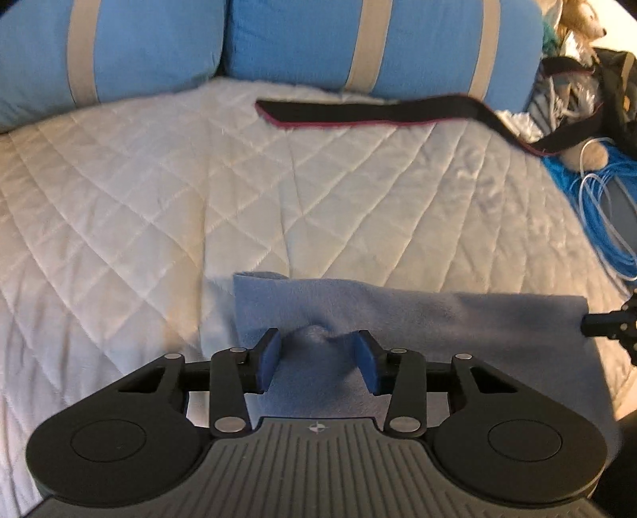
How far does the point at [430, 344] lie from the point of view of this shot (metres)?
0.155 m
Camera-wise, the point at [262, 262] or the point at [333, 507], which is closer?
The point at [333, 507]
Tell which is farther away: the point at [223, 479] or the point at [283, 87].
The point at [283, 87]
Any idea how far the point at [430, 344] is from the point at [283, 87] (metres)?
0.373 m
